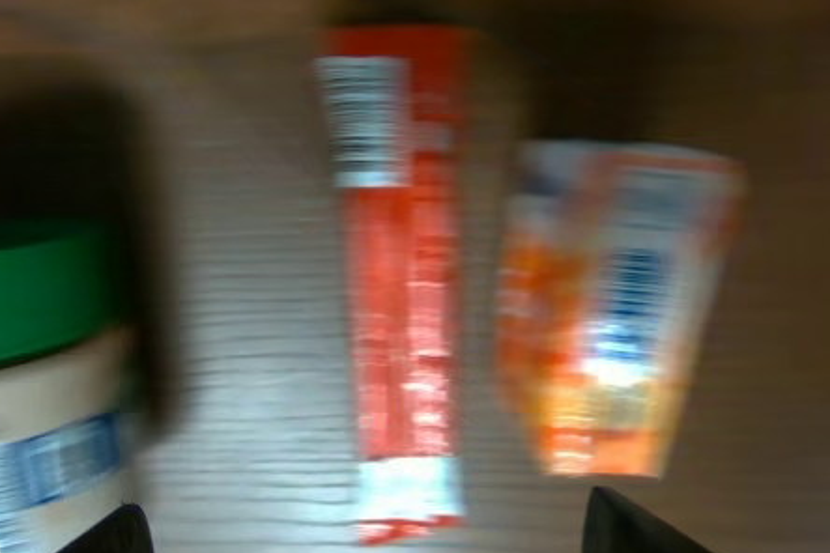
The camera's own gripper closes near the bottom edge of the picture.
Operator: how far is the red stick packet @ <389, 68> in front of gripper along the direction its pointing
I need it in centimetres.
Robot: 9.6
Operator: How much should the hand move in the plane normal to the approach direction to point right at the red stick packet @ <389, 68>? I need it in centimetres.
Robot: right: 0.9; up: 6.7
